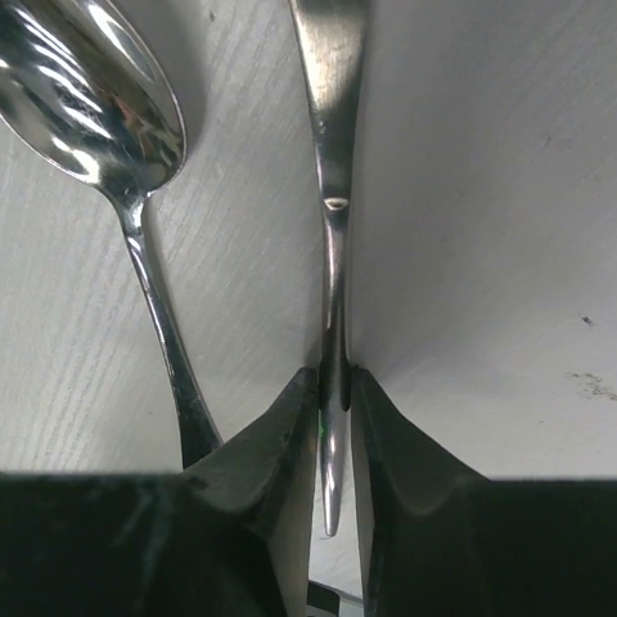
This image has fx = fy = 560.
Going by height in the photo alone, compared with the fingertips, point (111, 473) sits lower.
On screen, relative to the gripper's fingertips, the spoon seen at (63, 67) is higher.
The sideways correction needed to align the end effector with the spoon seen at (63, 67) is 4.3 centimetres to the left.
